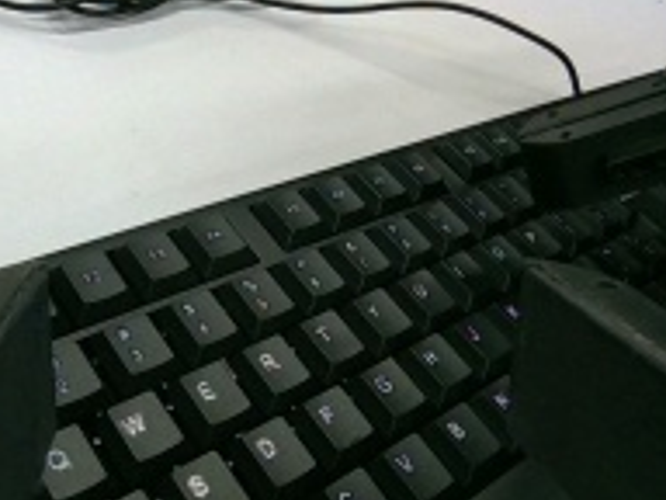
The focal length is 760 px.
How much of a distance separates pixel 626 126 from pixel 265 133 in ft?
0.413

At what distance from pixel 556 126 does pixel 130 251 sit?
12.3 centimetres

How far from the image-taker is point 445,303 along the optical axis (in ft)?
0.718

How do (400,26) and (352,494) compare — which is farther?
(400,26)

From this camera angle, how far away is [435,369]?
20.0 centimetres

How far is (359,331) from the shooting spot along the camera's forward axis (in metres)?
0.204

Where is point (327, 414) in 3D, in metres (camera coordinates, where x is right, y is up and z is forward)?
(-0.002, -0.039, 0.178)

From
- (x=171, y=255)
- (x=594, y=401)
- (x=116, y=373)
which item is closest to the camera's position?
(x=594, y=401)

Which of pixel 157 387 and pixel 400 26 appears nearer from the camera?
pixel 157 387

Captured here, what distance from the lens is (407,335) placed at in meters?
0.207

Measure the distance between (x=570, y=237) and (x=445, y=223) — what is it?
48mm

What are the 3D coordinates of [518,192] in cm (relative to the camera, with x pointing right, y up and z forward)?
(6.2, 2.0, 27.1)

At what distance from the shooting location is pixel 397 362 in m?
0.200

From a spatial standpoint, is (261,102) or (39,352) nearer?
(39,352)

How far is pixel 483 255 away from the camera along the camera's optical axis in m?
0.240

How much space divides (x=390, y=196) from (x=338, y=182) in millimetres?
17

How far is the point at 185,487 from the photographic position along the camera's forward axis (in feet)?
0.497

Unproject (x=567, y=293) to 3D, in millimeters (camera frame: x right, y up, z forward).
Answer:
(27, -5, 92)

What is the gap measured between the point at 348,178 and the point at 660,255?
114 mm

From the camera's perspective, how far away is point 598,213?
281 mm

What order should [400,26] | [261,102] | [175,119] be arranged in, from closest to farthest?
1. [175,119]
2. [261,102]
3. [400,26]

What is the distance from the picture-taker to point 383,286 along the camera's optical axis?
0.221 m

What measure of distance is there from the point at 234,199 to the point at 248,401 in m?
0.070
